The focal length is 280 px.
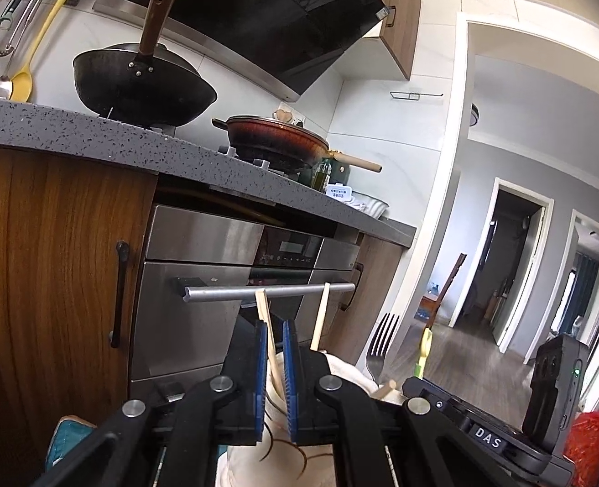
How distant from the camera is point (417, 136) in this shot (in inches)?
43.82

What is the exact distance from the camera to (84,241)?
0.822 feet

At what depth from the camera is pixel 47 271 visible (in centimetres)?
21.9

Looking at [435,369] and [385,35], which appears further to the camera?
[435,369]

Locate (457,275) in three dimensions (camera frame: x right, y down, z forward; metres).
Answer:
(2.053, 0.381, 3.198)

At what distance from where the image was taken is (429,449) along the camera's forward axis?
0.160ft

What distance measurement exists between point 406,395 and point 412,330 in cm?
267.6

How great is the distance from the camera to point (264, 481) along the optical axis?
0.432ft

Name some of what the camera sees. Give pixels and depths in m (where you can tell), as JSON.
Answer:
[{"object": "brown pan", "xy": [277, 138], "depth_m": 0.706}, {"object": "cream ceramic holder", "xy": [272, 469], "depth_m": 0.127}, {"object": "black wok", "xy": [140, 81], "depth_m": 0.375}, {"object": "wooden chopstick", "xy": [265, 316]}, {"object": "fork", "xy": [379, 346], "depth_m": 0.253}]

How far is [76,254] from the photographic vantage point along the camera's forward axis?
0.247m

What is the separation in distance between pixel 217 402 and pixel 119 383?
39.9 cm

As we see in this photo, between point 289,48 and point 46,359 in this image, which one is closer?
point 46,359

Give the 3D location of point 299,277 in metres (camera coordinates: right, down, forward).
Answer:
(0.000, 0.073, 0.604)

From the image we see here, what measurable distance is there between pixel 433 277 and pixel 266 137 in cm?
330.8

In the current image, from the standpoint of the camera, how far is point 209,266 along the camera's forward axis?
410mm

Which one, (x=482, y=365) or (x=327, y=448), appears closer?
(x=327, y=448)

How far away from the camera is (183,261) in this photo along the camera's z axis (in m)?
0.370

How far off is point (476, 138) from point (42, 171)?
425.3 cm
